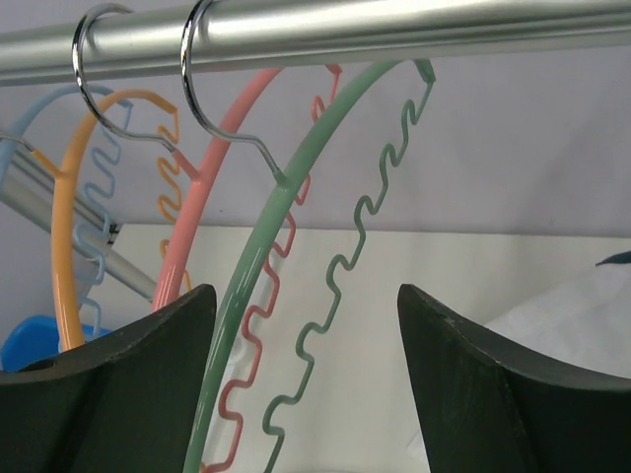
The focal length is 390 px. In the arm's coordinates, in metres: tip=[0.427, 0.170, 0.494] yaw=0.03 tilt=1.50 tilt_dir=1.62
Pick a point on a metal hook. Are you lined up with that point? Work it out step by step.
Metal hook: pixel (193, 17)
Where the gripper would land if lowered straight down: (397, 453)
Error right in the picture ≈ -0.010 m
Error up in the picture ≈ 0.043 m
Picture right, in the arm's axes = (cos(yaw), sin(yaw)) = (cos(0.03), sin(0.03)) = (1.000, 0.030)
Picture up, in the arm's axes = (-sin(yaw), cos(yaw)) = (-0.030, 1.000)
Move = error right × picture right + error up × picture up = -0.010 × (1.000, 0.030) + 0.043 × (-0.030, 1.000) = (-0.011, 0.043) m
New position = tip + move = (0.427, 0.170) + (-0.011, 0.043) = (0.416, 0.213) m
Distance to move = √((-0.011)² + 0.043²) = 0.044 m
Lined up (within 0.02 m)? 0.044 ≥ 0.02, so no
